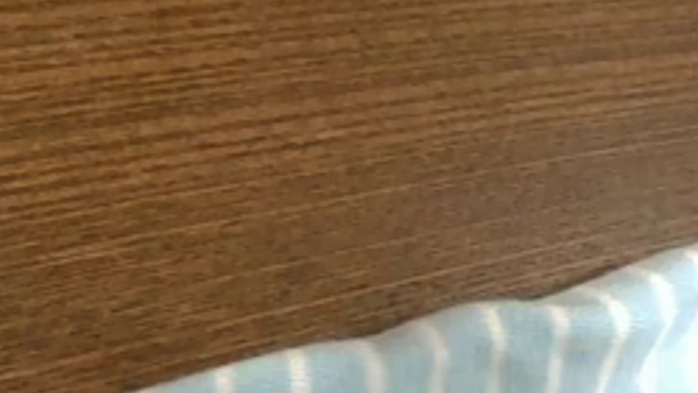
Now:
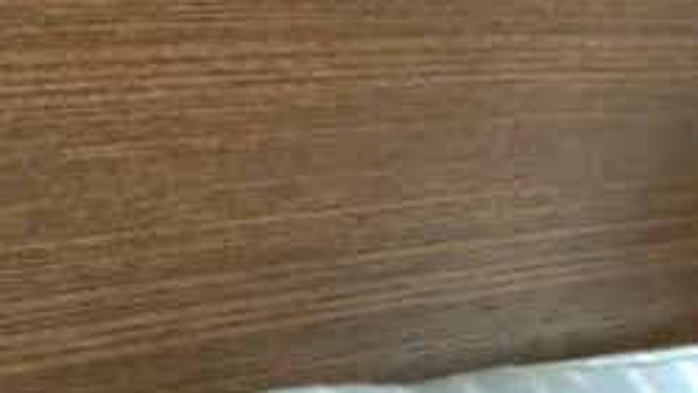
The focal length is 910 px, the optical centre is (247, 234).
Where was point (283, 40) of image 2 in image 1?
[278, 101]
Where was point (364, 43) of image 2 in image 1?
[370, 95]
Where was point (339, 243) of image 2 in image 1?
[369, 329]
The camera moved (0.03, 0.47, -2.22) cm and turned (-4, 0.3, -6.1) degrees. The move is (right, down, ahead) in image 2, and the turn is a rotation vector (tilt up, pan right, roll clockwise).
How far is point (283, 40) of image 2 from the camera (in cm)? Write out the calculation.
In image 1: (278, 101)
Lens distortion: small
Without the rotation = (278, 101) rotated by (4, -0.3, 6.1) degrees = (291, 39)
Shift in x = 291 − 283 = 8 px, too small to triangulate
Depth ≈ 16.5 cm
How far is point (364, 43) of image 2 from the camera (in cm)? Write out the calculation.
In image 1: (370, 95)
Lens distortion: small
Without the rotation = (370, 95) rotated by (4, -0.3, 6.1) degrees = (384, 43)
Shift in x = 384 − 364 = 20 px
Pixels from centre = 384 − 247 = 137 px
Depth = (focal length × move right − pixels from centre × move ahead) ÷ shift = (910 × 0.03 − 137 × (-2.22)) ÷ 20 = (27.3 − (-304.14)) ÷ 20 = 331.44 ÷ 20 = 16.6 cm
